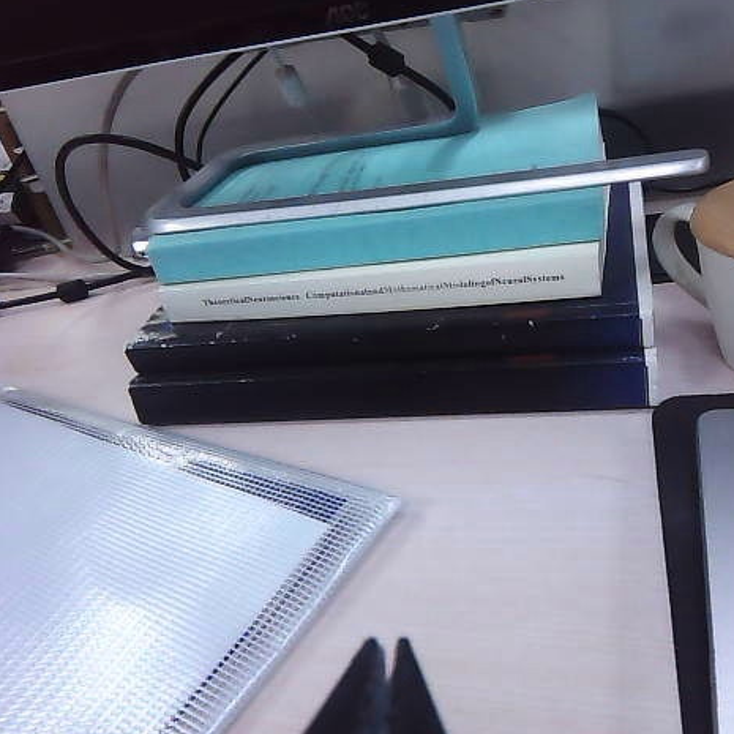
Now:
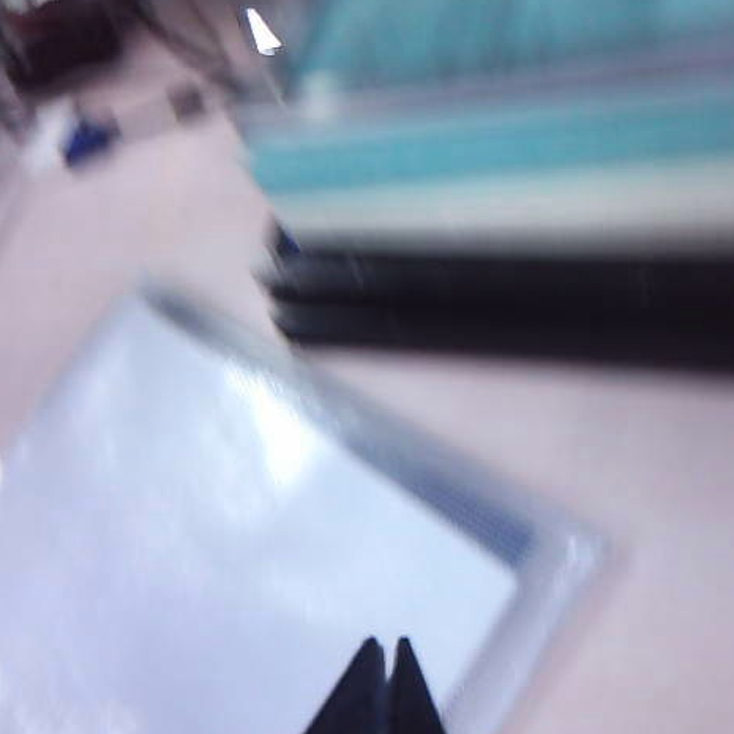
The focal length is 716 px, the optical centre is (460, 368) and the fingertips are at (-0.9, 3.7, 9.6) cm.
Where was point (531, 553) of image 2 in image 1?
[342, 512]
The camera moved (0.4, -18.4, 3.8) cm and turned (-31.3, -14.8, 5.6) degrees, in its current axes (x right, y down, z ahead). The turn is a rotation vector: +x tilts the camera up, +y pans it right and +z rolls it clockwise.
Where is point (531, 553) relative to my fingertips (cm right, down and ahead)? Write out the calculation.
In image 1: (342, 512)
Lens distortion: small
With the camera's turn undone = (342, 512) rotated by (31.3, 14.8, -5.6) degrees = (527, 109)
Disparity in y = 109 - 553 = -444 px
Pixels from centre = 109 - 368 = -259 px
Depth = (focal length * move down - pixels from centre * move ahead) / disparity = (716 * (-18.4) - (-259) * 3.8) / (-444) = (-13174.4 - (-984.2)) / (-444) = -12190.2 / (-444) = 27.5 cm
Right of the camera = (x - centre x) * depth / focal length = (531 - 460) * 27.5 / 716 = 2.7 cm
Down from the camera = (y - centre y) * depth / focal length = (553 - 368) * 27.5 / 716 = 7.1 cm
Offset = (right, down, depth) - fingertips = (2.7, 7.1, 27.5) - (-0.9, 3.7, 9.6) = (3.6, 3.4, 17.9) cm
Between the fingers? no
